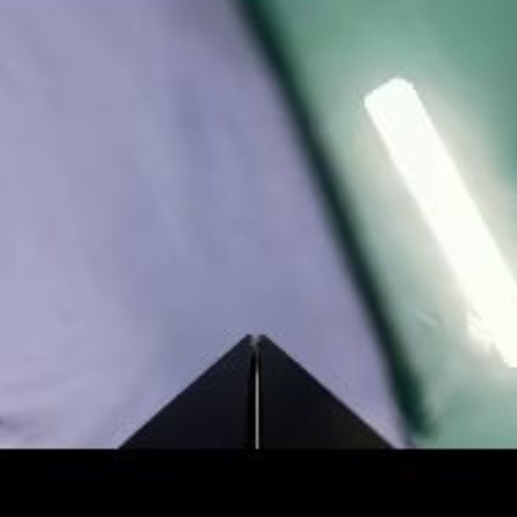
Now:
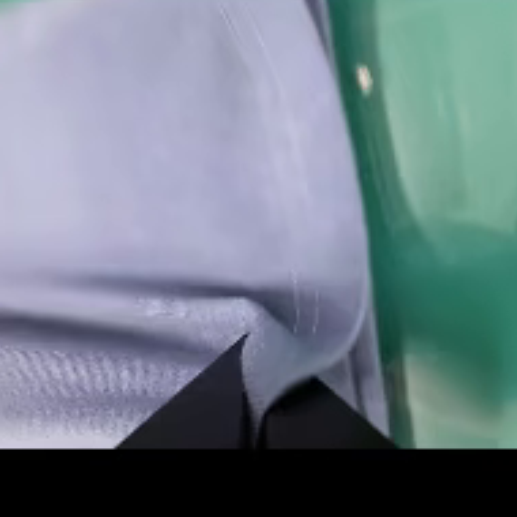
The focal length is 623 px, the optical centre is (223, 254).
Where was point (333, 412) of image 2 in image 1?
on the gripper
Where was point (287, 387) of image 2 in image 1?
on the gripper
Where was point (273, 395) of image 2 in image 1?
on the gripper
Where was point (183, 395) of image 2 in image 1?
on the gripper
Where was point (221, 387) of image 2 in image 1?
on the gripper
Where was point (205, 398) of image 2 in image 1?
on the gripper
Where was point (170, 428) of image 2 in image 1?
on the gripper
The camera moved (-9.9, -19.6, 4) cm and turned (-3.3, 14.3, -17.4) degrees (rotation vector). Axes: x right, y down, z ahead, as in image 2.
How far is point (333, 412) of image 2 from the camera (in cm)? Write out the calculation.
Match in image 1: it moves with the camera, so can't triangulate
Depth ~ 11.7 cm
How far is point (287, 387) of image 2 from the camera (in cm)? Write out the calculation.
Match in image 1: it moves with the camera, so can't triangulate
Depth ~ 13.0 cm
